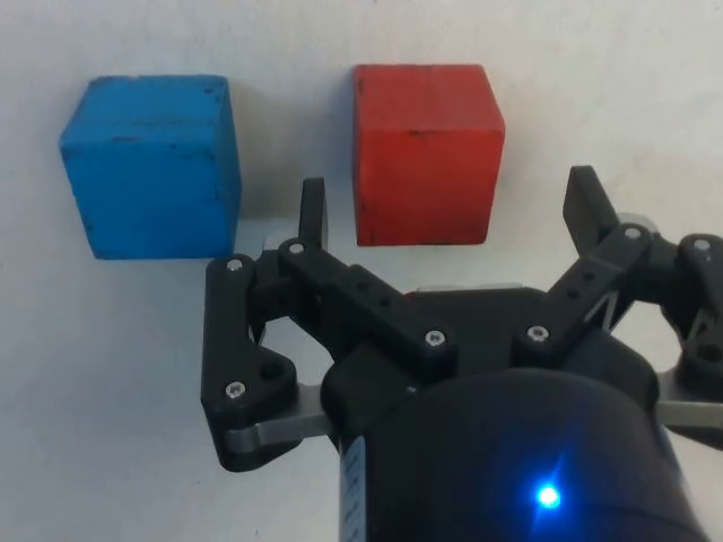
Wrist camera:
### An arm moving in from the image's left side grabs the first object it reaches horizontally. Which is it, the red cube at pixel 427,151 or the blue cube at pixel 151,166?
the blue cube

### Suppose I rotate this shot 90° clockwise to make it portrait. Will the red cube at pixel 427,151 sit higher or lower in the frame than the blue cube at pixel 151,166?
lower

